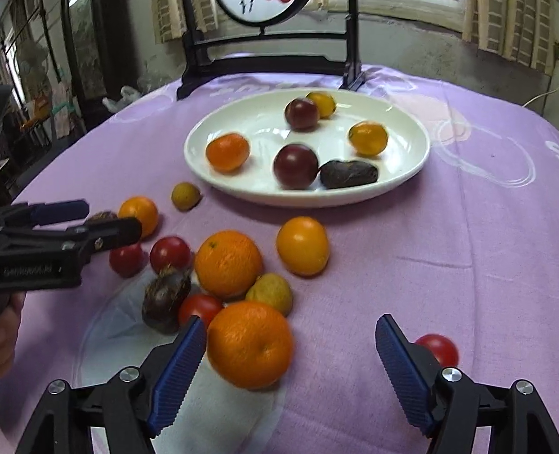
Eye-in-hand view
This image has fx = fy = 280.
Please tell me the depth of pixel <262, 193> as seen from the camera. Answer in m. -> Looks like 0.192 metres.
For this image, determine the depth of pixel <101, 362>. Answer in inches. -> Roughly 5.8 inches from the viewpoint.
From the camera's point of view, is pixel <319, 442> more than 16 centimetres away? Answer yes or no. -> no
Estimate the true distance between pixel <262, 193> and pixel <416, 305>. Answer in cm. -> Close to 12.9 centimetres.
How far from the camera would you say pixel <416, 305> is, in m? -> Roughly 0.158 metres.
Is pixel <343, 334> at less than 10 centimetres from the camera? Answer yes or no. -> no
